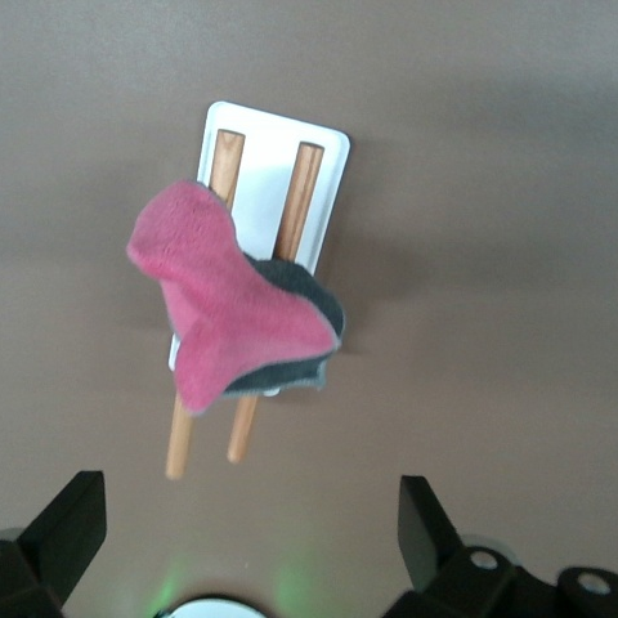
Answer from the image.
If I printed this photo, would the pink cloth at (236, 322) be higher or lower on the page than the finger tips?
Higher.

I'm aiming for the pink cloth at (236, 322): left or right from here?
Left.

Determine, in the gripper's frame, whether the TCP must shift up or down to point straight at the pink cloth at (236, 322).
Up.

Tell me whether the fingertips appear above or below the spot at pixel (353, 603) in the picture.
Above.

